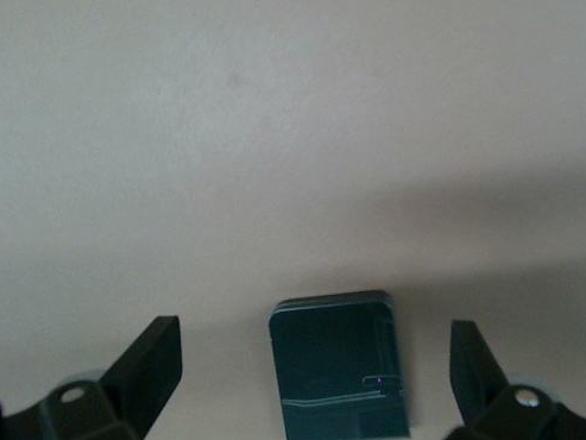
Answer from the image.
[request] In the eye-in-hand camera, how far vertically is the phone from the gripper's approach line in cm?
[reply] To bring the jaws onto the phone vertically in the wrist view, the gripper should travel 6.4 cm down.
[request] 20 cm forward along the gripper axis — would that still leave it short of the phone? Write 1 for yes and 0 for no.
[reply] 0
[request] How far do I need to slide sideways to line up with the phone in cm?
[reply] The lateral shift required before the jaws line up with the phone is 0.8 cm right.
